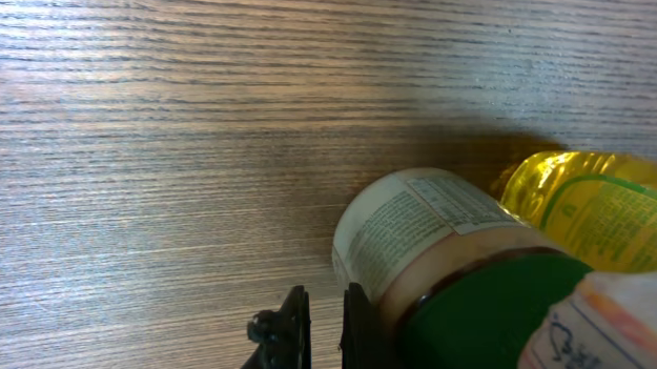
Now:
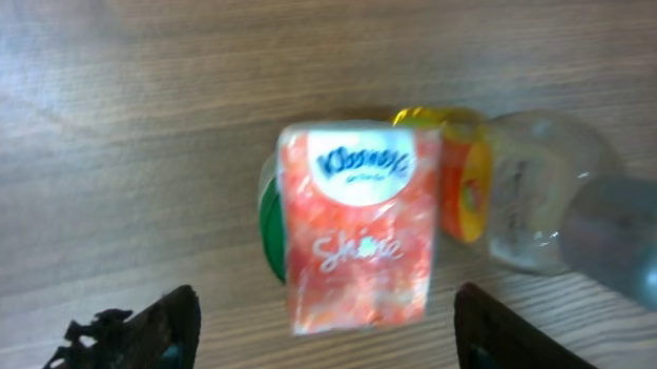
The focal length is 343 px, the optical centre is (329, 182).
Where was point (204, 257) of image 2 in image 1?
[231, 313]
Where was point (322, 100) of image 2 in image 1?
[457, 109]
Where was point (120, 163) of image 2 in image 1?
[113, 168]
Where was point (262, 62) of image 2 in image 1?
[383, 30]
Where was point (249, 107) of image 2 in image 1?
[344, 105]
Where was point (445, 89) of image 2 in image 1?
[626, 118]
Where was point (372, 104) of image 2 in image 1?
[525, 126]
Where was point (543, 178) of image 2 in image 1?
out of view
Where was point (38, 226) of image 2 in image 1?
out of view
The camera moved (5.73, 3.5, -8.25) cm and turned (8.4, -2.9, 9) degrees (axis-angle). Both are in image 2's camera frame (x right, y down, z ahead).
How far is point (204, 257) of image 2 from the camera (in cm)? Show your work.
In image 1: (231, 313)
Lens distortion: small
Without the rotation = (231, 313) rotated by (-8.4, 2.9, -9) degrees = (270, 386)
Parallax in y = 386 - 257 = 129 px
Pixels from centre = 386 - 182 = 204 px
Depth = (focal length * move down - pixels from centre * move ahead) / parallax = (343 * 3.5 - 204 * (-8.25)) / 129 = (1200.5 - (-1683)) / 129 = 2883.5 / 129 = 22.4 cm
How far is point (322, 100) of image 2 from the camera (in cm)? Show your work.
In image 1: (457, 109)
Lens distortion: small
Without the rotation = (457, 109) rotated by (-8.4, 2.9, -9) degrees = (465, 139)
Parallax in x = 465 - 322 = 143 px
Pixels from centre = 465 - 329 = 136 px
Depth = (focal length * move right - pixels from centre * move ahead) / parallax = (343 * 5.73 - 136 * (-8.25)) / 143 = (1965.39 - (-1122)) / 143 = 3087.39 / 143 = 21.6 cm
